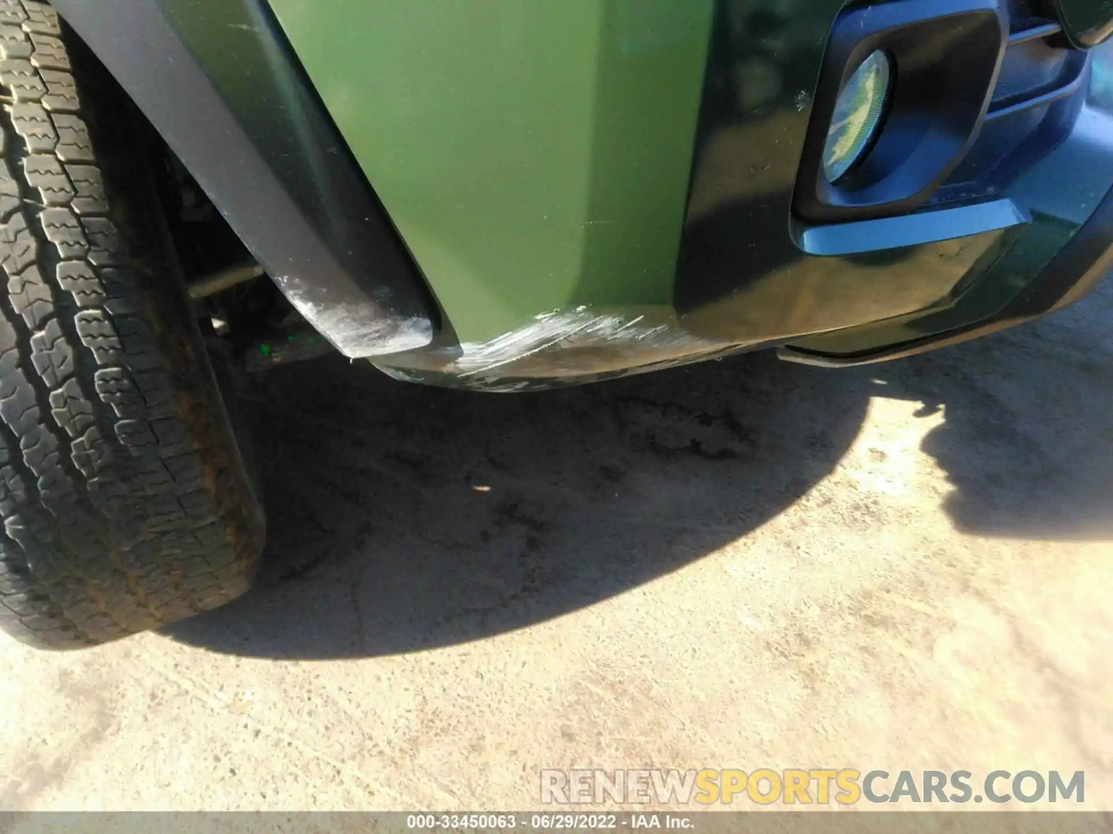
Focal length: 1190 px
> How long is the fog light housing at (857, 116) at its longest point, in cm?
9.5 centimetres
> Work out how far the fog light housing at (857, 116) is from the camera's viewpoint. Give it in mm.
810 millimetres
